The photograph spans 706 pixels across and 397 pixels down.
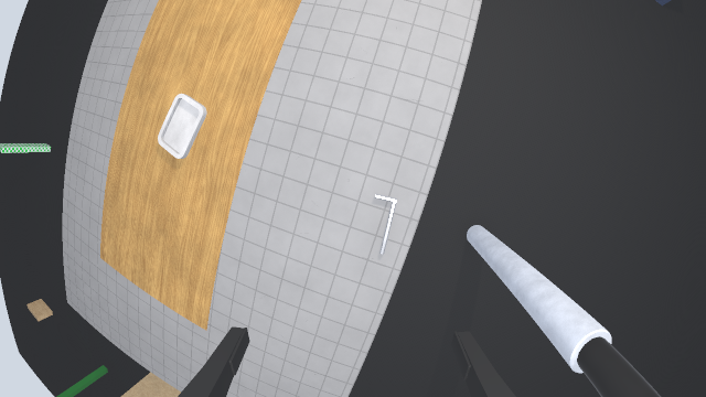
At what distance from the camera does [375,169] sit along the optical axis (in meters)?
0.41

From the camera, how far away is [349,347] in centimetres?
44.2

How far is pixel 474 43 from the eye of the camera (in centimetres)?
117.9

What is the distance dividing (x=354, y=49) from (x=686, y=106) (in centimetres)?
207.6

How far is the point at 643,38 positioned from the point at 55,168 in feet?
13.66

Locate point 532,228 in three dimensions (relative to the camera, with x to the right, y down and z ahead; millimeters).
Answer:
(811, 137, 1229)

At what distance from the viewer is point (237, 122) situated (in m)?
0.43

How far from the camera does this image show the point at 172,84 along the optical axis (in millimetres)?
441

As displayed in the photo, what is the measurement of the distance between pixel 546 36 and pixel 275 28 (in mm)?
1350

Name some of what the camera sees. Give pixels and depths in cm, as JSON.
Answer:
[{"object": "hex key", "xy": [388, 221], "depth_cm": 40.6}, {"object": "tray", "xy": [181, 126], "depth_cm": 44.2}]

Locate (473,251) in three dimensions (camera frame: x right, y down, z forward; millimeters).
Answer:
(535, 237, 1282)

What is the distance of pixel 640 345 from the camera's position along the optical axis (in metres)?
1.17

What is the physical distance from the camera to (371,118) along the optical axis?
0.40 metres

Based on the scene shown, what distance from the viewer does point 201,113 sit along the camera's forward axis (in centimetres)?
42.5

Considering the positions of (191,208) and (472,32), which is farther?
(191,208)

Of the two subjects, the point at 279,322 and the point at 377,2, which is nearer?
the point at 377,2

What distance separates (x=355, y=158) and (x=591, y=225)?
54.95 inches
